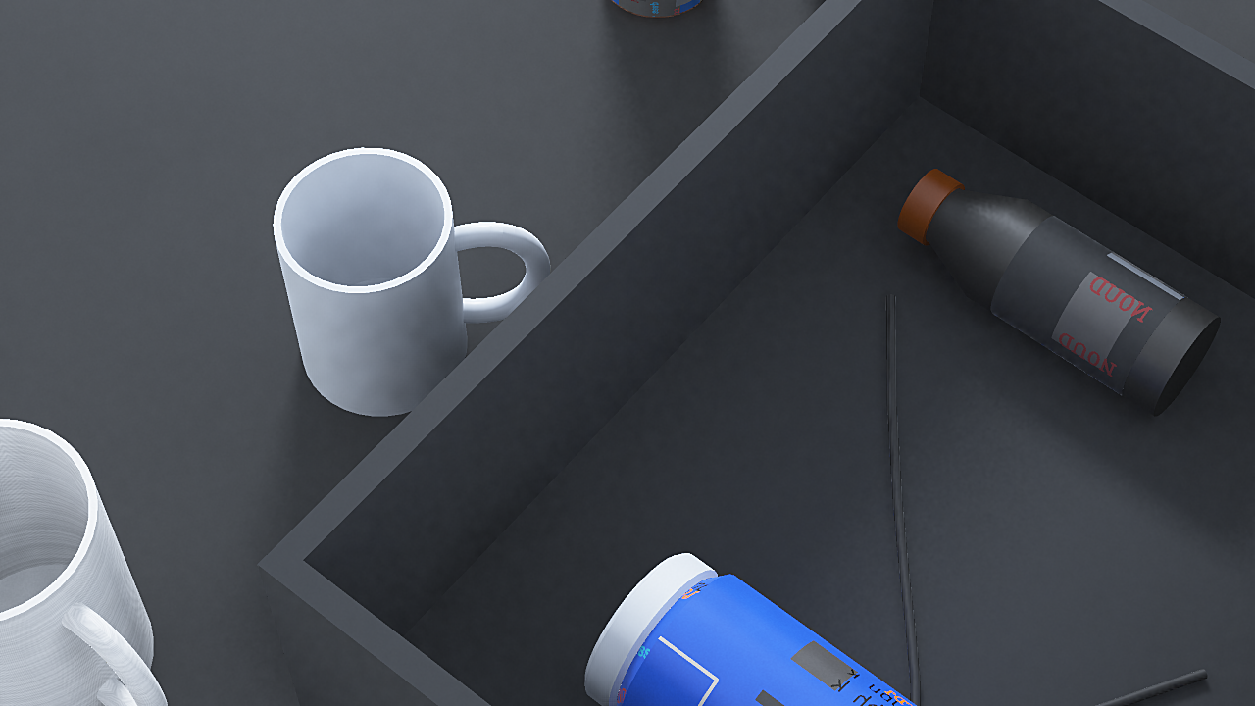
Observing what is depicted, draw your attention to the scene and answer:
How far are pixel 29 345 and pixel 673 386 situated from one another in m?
0.271

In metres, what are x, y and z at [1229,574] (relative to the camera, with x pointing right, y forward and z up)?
(0.236, 0.922, -0.087)

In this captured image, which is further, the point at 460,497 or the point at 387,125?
the point at 387,125

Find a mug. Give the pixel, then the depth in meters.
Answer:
(379, 241), 0.978 meters

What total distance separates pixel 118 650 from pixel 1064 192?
0.456 m

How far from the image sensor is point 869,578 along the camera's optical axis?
0.922 metres

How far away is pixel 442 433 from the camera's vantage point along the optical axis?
83.2 centimetres

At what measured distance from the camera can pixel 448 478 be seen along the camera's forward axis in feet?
2.817

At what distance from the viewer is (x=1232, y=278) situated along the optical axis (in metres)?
0.992

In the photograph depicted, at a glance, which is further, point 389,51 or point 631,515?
point 389,51

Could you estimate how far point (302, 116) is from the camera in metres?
1.053

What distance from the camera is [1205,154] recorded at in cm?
94.8

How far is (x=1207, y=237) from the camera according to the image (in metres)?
0.984

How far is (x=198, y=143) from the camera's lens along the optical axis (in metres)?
1.045

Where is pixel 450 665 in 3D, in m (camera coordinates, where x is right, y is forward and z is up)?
(-0.068, 0.903, -0.120)

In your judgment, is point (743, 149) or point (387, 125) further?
point (387, 125)

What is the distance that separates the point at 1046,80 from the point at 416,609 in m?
0.342

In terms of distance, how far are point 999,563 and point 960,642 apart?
0.127 feet
